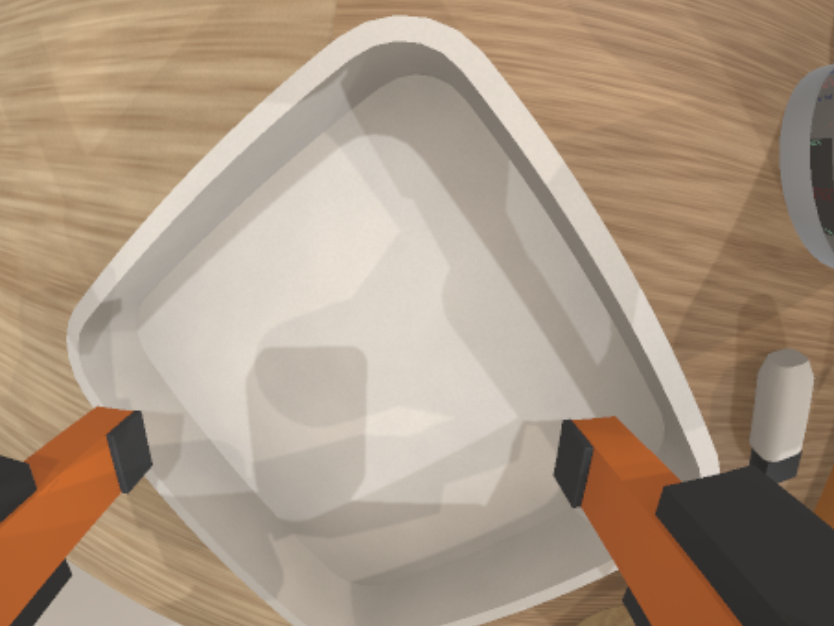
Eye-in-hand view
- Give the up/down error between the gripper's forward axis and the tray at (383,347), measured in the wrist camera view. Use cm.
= up: 1.8
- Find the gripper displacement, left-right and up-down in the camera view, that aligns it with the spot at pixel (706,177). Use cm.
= right: 9.7, then up: 6.8
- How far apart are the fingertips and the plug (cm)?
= 12.6
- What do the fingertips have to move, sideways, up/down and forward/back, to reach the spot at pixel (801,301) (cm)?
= right: 14.0, then up: 3.4, then forward: 0.5
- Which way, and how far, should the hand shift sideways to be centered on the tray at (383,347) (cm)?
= right: 0.9
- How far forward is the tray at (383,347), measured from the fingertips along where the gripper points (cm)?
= 2.7
